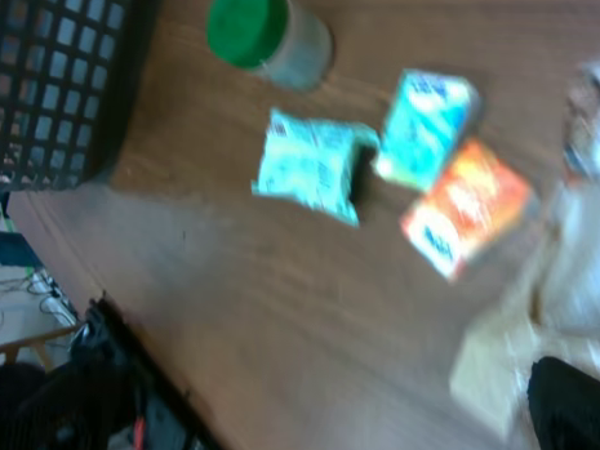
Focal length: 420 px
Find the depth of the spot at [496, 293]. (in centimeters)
~26.5 centimeters
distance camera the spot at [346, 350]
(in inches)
~13.3 inches
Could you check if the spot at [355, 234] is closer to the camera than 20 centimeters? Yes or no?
No
